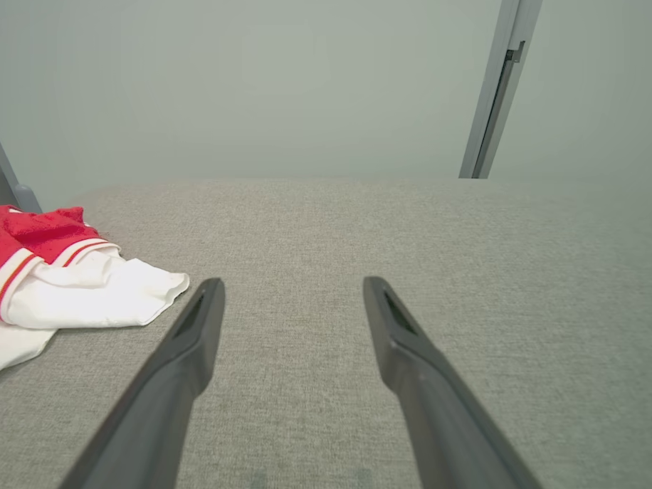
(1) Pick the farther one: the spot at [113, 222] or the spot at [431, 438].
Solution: the spot at [113, 222]
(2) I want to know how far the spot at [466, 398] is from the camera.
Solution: approximately 6.6 cm
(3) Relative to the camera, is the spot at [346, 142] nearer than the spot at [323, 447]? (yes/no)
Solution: no
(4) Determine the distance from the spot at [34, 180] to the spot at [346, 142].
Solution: approximately 69.0 cm
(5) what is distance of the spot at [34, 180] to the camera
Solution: approximately 72.4 cm
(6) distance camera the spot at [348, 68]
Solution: approximately 63.6 cm
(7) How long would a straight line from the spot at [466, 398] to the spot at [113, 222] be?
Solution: approximately 36.9 cm
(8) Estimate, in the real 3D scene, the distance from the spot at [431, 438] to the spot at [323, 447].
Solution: approximately 11.8 cm
